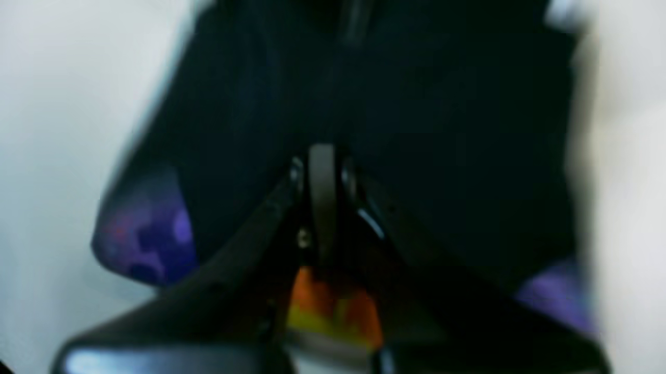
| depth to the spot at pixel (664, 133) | 155 millimetres |
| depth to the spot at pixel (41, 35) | 268 millimetres |
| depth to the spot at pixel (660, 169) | 150 millimetres |
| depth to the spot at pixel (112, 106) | 225 millimetres |
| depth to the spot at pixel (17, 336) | 175 millimetres |
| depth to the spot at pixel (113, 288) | 175 millimetres |
